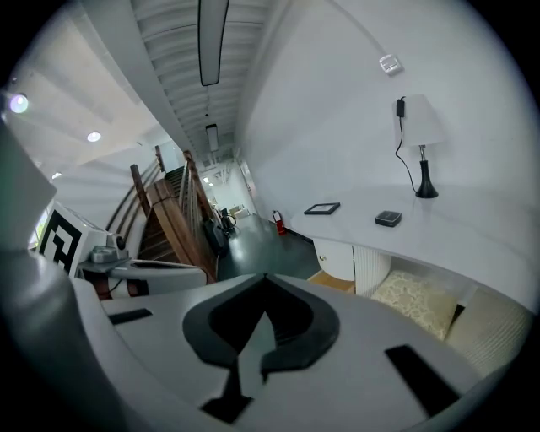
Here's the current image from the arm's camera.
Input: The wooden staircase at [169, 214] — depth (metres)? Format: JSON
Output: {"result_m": 0.800}
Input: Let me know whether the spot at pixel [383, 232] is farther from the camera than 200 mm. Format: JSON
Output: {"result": true}
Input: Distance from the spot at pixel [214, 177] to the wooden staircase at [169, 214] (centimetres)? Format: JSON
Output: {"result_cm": 413.0}
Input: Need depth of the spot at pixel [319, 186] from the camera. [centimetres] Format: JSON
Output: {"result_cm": 115.7}
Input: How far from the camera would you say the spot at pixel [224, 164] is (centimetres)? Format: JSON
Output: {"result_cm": 436.5}
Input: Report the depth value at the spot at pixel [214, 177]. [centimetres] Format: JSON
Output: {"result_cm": 448.1}
